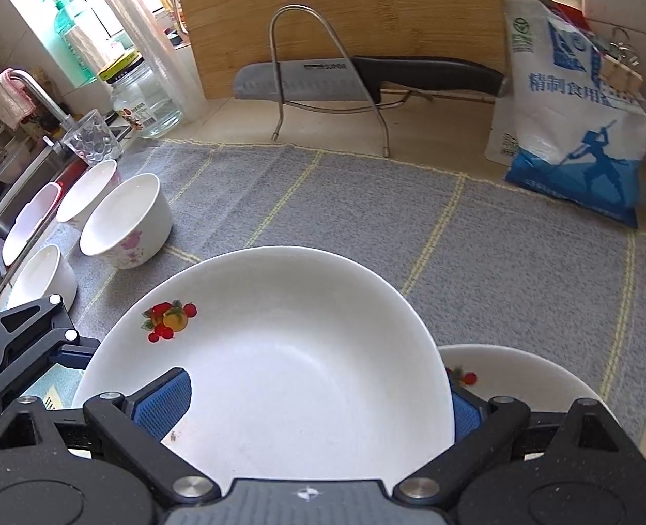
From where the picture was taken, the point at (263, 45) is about 35.4 cm away.
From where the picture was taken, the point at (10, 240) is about 66.6 cm away.
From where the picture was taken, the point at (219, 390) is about 15.7 cm away.
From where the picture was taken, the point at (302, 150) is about 38.9 cm away.
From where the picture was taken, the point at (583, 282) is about 20.9 cm away.
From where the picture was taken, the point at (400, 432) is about 11.6 cm away.
